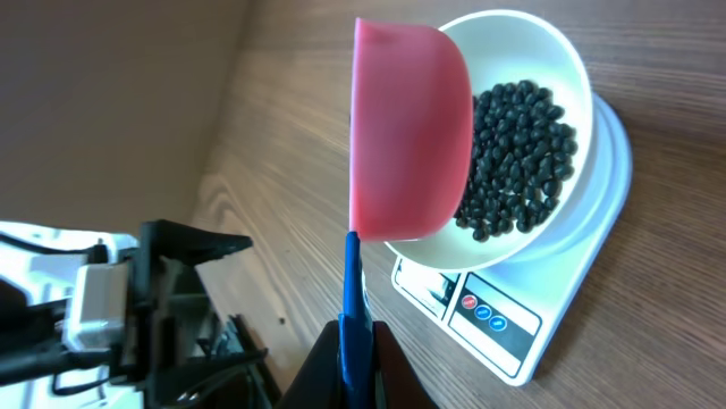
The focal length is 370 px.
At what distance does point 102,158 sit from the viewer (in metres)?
0.794

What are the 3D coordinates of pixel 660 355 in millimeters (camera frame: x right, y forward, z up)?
(184, 222, -92)

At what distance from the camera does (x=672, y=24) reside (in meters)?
0.239

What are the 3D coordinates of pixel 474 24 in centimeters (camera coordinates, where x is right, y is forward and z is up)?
(7.5, 23.8, 11.7)

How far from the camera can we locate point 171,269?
31.9 centimetres

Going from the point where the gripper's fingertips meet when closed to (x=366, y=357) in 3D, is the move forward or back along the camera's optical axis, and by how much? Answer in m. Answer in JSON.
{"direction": "back", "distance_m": 0.022}

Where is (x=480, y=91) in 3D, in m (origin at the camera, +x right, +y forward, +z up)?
(0.096, 0.291, 0.089)

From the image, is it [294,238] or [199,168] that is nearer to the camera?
[294,238]

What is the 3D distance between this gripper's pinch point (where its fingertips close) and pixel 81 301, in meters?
0.202

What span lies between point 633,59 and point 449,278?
209mm

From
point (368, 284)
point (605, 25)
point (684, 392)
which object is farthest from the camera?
point (368, 284)

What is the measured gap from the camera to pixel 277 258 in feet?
1.921

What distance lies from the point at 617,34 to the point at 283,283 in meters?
0.490

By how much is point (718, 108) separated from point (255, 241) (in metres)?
0.599

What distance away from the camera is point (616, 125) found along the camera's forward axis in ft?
0.776

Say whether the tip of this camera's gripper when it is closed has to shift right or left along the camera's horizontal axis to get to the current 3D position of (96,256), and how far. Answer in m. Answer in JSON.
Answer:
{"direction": "left", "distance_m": 0.170}

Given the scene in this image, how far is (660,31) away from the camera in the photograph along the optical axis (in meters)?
0.242

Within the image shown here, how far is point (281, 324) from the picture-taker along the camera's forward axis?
55.0 cm

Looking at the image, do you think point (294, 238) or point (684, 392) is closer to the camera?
point (684, 392)

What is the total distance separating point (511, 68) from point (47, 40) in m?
0.823

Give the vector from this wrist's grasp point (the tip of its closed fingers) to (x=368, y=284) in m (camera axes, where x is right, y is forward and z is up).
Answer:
(0.010, 0.327, -0.057)

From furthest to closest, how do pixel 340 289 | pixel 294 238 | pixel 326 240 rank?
pixel 294 238 > pixel 326 240 > pixel 340 289

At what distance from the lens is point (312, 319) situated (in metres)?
0.494

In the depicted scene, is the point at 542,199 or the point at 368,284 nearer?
the point at 542,199

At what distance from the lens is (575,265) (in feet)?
0.796

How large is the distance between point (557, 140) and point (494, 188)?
0.052m
